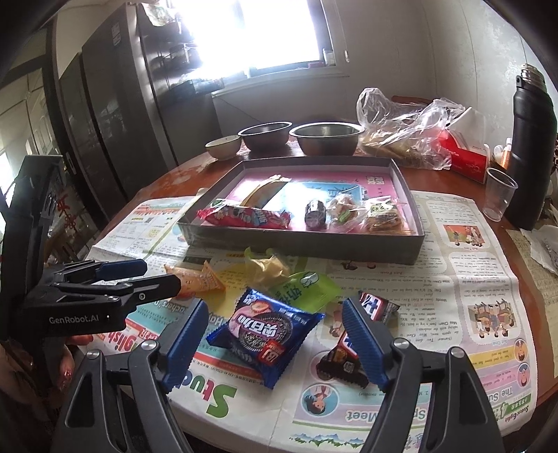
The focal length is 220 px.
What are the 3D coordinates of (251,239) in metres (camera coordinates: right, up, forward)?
(-0.029, 0.005, 0.243)

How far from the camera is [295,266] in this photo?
23.1 centimetres

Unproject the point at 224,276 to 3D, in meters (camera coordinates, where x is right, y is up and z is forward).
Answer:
(-0.059, -0.037, 0.238)

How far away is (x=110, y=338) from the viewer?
0.18 m

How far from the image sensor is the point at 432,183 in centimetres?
32.0

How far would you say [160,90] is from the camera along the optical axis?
741mm

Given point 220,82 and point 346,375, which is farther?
point 220,82

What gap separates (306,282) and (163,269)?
192 millimetres

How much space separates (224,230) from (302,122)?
1.29m

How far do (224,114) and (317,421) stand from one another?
5.255 feet

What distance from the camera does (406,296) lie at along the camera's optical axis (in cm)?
17.4

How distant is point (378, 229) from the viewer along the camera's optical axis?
21.2 centimetres

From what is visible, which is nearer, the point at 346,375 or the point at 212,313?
the point at 346,375

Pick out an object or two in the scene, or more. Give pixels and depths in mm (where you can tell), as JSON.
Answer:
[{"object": "newspaper", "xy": [449, 278], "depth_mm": 170}, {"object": "dark chocolate bar", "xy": [348, 348]}, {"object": "blue cookie packet", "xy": [266, 328], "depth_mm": 156}, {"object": "green packet", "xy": [306, 287], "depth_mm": 194}, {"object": "grey box", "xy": [303, 244], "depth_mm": 226}, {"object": "dark round sweet", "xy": [316, 213], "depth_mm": 245}]

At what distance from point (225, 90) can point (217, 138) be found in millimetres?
359

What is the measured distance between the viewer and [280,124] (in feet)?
2.06

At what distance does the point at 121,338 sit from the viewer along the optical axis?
0.18m

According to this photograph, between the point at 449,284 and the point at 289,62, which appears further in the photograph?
the point at 289,62
